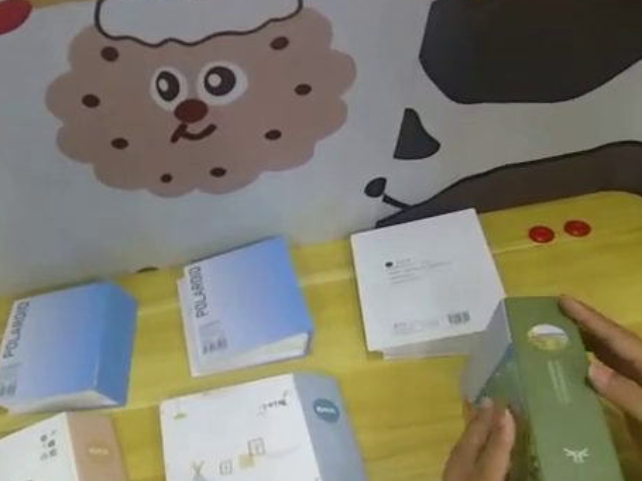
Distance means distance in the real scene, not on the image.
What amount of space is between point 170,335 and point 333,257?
0.725 ft

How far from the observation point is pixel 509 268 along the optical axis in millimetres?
775

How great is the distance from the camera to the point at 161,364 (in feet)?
2.15

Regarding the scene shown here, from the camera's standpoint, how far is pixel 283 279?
696 millimetres

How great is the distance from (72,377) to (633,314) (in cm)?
57.6

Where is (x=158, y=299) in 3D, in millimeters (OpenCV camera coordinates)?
(-184, 74, 727)

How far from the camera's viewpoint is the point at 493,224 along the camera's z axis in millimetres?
818

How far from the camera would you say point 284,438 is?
1.839 feet

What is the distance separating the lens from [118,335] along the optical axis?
0.66 meters

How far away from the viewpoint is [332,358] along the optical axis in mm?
656

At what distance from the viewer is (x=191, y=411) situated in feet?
1.93

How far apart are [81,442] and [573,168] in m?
0.63

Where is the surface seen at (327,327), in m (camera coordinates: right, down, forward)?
(0.006, 0.103, 0.694)

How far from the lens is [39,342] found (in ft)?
2.11

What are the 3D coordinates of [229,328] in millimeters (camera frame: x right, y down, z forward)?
(-92, 98, 654)
